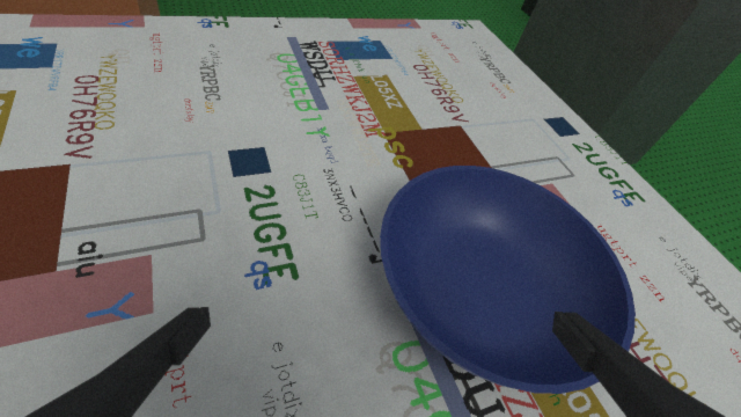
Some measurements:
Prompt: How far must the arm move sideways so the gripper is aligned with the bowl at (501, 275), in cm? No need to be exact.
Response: right 6 centimetres

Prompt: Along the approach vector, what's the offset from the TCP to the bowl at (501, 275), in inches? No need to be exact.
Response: about 3 inches

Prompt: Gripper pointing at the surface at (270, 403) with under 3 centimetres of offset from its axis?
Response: no

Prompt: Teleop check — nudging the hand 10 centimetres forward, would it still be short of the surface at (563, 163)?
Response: yes

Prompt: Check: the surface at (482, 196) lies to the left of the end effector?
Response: no

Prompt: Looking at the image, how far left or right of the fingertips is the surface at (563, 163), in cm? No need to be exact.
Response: right 13 centimetres

